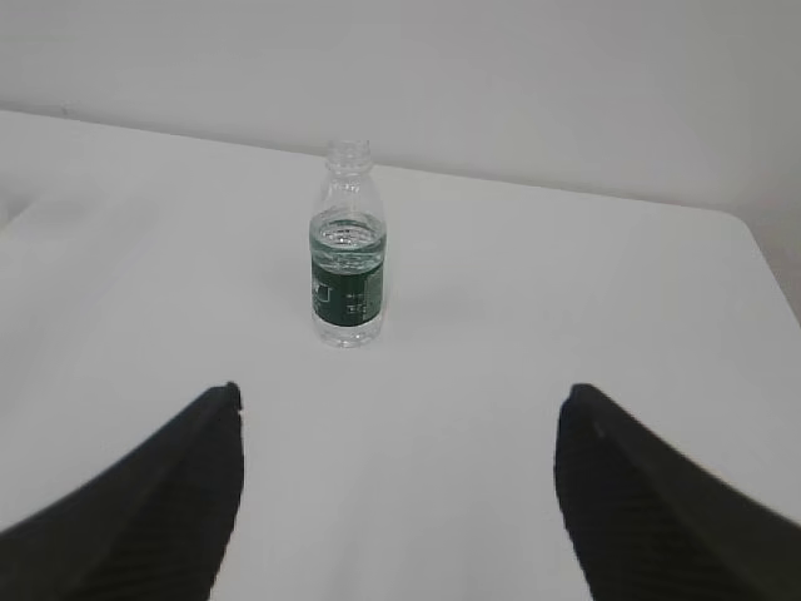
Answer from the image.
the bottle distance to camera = 45.5 centimeters.
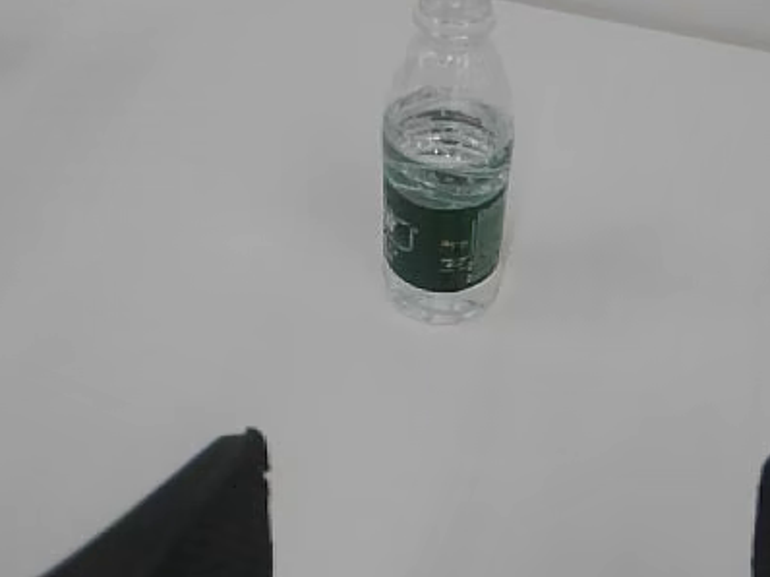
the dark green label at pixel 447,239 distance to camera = 43.2 centimeters.
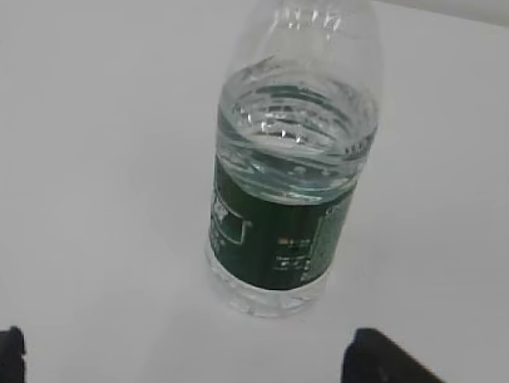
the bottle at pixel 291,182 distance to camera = 22.3 centimeters.
